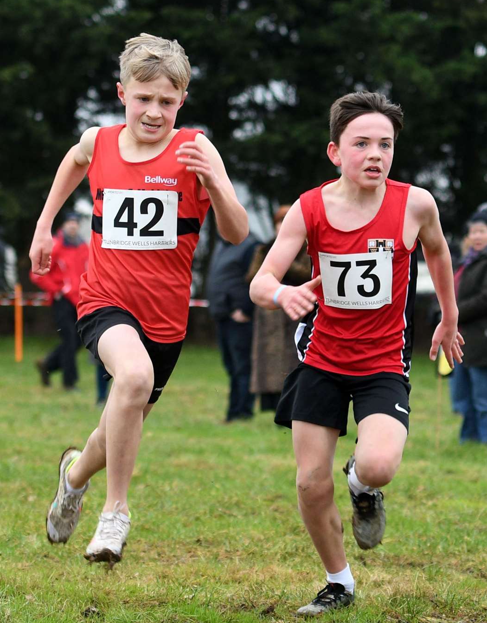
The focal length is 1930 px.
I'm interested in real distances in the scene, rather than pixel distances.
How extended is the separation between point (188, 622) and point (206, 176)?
1932 millimetres

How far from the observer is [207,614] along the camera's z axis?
832cm

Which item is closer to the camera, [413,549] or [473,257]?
[413,549]

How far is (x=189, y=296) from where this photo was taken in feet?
31.2

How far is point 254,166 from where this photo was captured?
4903 cm

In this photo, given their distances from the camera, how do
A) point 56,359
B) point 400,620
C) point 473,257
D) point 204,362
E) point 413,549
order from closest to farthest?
point 400,620
point 413,549
point 473,257
point 56,359
point 204,362

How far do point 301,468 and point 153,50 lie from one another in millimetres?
2034

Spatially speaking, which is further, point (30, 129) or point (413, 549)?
point (30, 129)

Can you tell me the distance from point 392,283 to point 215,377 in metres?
25.2

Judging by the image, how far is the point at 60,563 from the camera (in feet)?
33.8

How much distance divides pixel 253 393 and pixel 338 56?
26806 millimetres

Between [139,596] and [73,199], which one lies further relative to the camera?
[73,199]

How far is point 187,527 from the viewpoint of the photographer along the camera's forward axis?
12.1 meters

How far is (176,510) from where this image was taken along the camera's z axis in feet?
43.2

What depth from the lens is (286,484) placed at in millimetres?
15104

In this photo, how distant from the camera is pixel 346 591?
8901 mm

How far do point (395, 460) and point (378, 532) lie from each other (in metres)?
0.96

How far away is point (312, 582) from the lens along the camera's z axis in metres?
9.83

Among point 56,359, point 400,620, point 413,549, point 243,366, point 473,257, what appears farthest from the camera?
point 56,359

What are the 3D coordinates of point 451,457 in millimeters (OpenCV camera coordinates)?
(1944, 1364, 18081)

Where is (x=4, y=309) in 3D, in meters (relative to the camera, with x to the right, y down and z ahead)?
(-6.31, -0.05, 51.03)

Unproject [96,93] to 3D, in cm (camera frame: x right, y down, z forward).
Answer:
(-388, -575, 5099)

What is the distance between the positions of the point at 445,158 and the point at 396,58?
6674 mm
